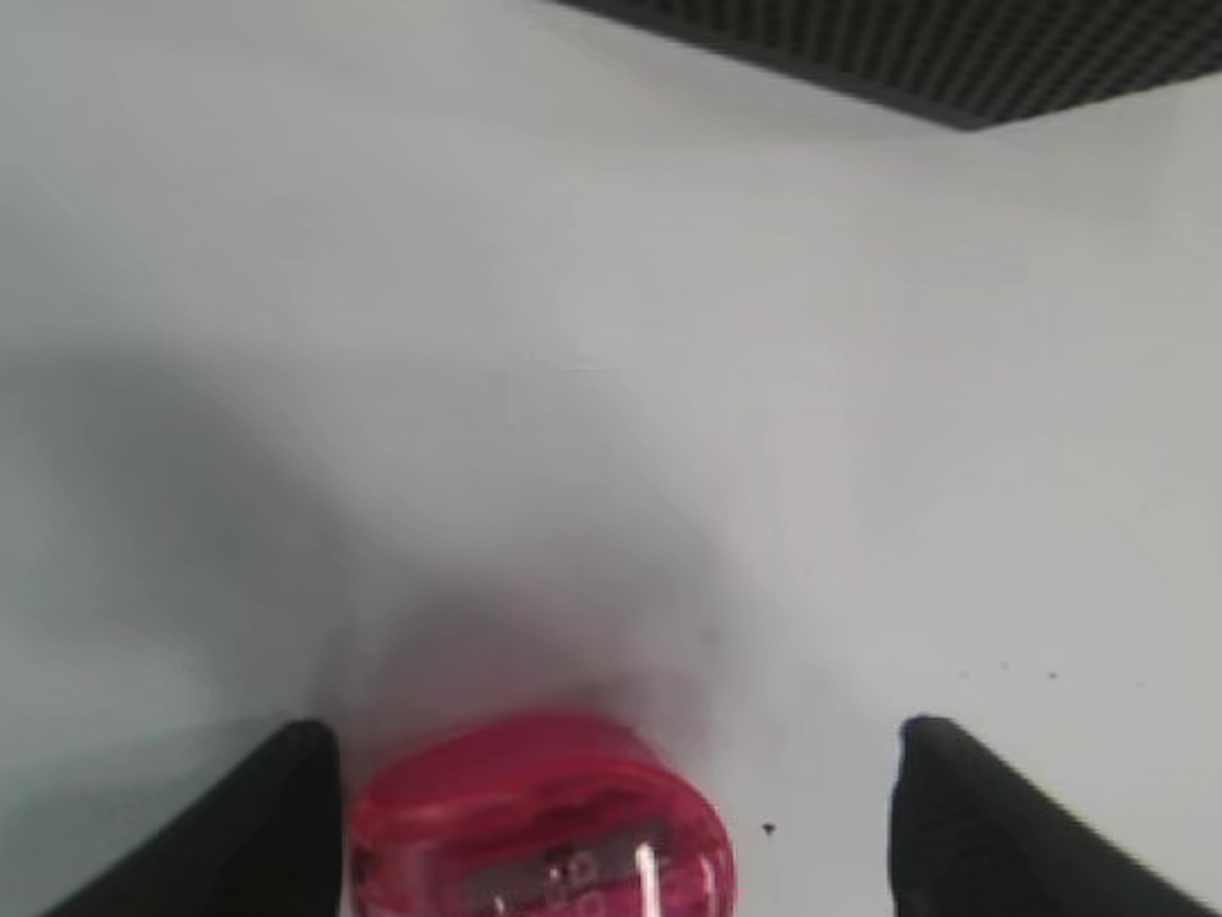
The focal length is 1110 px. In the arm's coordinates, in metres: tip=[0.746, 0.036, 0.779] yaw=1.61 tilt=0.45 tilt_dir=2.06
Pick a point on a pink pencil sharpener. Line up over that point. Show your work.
Pink pencil sharpener: pixel (541, 895)
Spot straight below the gripper: (615, 800)
Gap right in the picture ≈ -0.009 m
Gap up in the picture ≈ -0.009 m
Picture right, in the arm's axes = (cos(yaw), sin(yaw)) = (cos(1.61), sin(1.61)) = (-0.039, 0.999)
Picture up, in the arm's axes = (-sin(yaw), cos(yaw)) = (-0.999, -0.039)
Move = gap right × picture right + gap up × picture up = -0.009 × (-0.039, 0.999) + (-0.009) × (-0.999, -0.039) = (0.009, -0.009) m
Target = tip + move = (0.746, 0.036) + (0.009, -0.009) = (0.755, 0.027) m
Length of the move = √(0.009² + (-0.009)²) = 0.013 m
Already lined up (within 0.02 m)? 0.013 < 0.02, so yes
